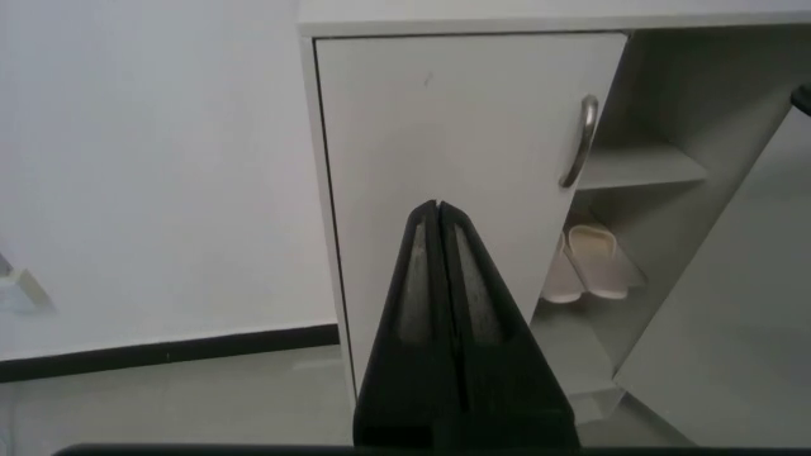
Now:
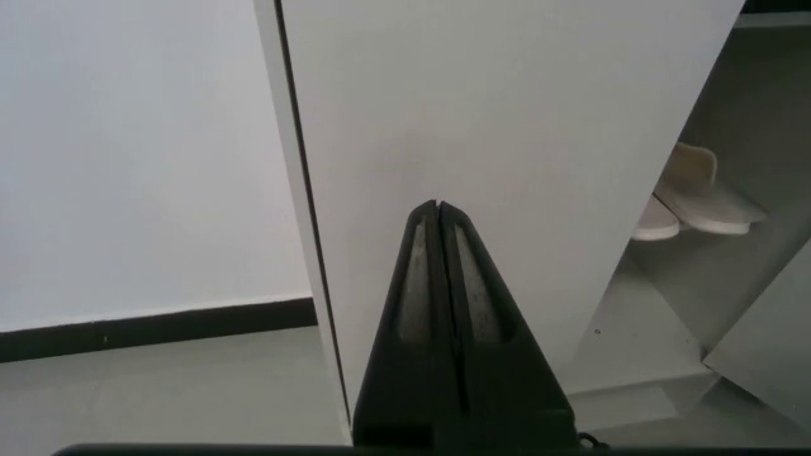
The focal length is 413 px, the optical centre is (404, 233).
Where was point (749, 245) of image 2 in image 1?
[638, 300]
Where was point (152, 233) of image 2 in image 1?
[213, 280]
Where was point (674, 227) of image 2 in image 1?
[578, 293]
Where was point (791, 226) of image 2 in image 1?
[658, 292]
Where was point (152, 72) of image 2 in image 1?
[228, 180]
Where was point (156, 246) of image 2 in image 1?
[215, 289]
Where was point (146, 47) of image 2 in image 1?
[226, 166]
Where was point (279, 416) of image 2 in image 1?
[304, 414]
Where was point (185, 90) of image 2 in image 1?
[249, 190]
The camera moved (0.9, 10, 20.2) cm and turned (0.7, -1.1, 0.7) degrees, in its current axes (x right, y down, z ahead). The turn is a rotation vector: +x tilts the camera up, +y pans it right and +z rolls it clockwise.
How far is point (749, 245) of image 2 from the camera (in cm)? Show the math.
Match in image 1: (638, 300)
Lens distortion: small
With the camera's turn undone = (638, 300) rotated by (-0.7, 1.1, -0.7) degrees = (650, 303)
Shift in x = 650 - 749 = -99 px
Pixels from centre = 650 - 404 = 246 px
Depth = (focal length × move right - pixels from centre × move ahead) / shift = (413 × 0.9 - 246 × 20.2) / (-99) = (371.7 - 4969.2) / (-99) = -4597.5 / (-99) = 46.4 cm
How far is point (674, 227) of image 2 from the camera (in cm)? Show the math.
Match in image 1: (578, 293)
Lens distortion: small
With the camera's turn undone = (578, 293) rotated by (-0.7, 1.1, -0.7) degrees = (589, 296)
Shift in x = 589 - 674 = -85 px
Pixels from centre = 589 - 404 = 185 px
Depth = (focal length × move right - pixels from centre × move ahead) / shift = (413 × 0.9 - 185 × 20.2) / (-85) = (371.7 - 3737) / (-85) = -3365.3 / (-85) = 39.6 cm
